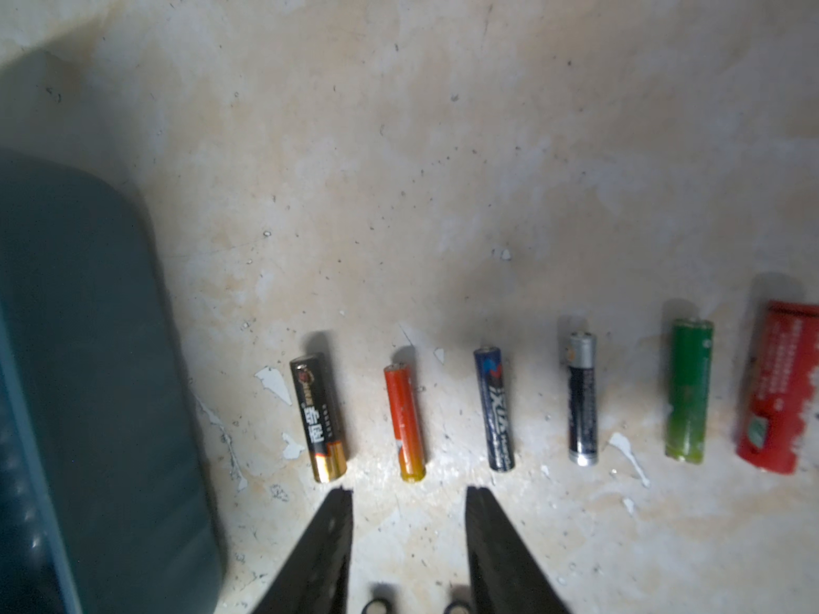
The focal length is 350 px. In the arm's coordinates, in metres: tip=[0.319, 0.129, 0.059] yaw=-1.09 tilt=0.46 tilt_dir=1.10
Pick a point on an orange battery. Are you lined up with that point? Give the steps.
Orange battery: pixel (398, 372)
Going straight down, the gripper lands at: (440, 432)
Error right in the image ≈ -0.015 m
Error up in the image ≈ 0.025 m
Image right, in the arm's axes = (cos(yaw), sin(yaw)) = (cos(-1.09), sin(-1.09)) = (0.462, -0.887)
Image up, in the arm's axes = (-sin(yaw), cos(yaw)) = (0.887, 0.462)
Move = error right · image right + error up · image up = -0.015 · (0.462, -0.887) + 0.025 · (0.887, 0.462) = (0.015, 0.025) m
Target = tip + move = (0.319, 0.129) + (0.015, 0.025) = (0.334, 0.154) m
Length of the move = √(0.015² + 0.025²) = 0.029 m
Lined up (within 0.02 m)? 0.029 ≥ 0.02, so no
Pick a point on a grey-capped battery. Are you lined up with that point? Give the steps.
Grey-capped battery: pixel (583, 431)
Going straight down, the gripper lands at: (440, 432)
Error right in the image ≈ 0.049 m
Error up in the image ≈ 0.010 m
Image right, in the arm's axes = (cos(yaw), sin(yaw)) = (cos(-1.09), sin(-1.09)) = (0.462, -0.887)
Image up, in the arm's axes = (-sin(yaw), cos(yaw)) = (0.887, 0.462)
Move = error right · image right + error up · image up = 0.049 · (0.462, -0.887) + 0.010 · (0.887, 0.462) = (0.032, -0.039) m
Target = tip + move = (0.319, 0.129) + (0.032, -0.039) = (0.351, 0.090) m
Length of the move = √(0.032² + (-0.039)²) = 0.050 m
Lined up (within 0.02 m)? 0.050 ≥ 0.02, so no
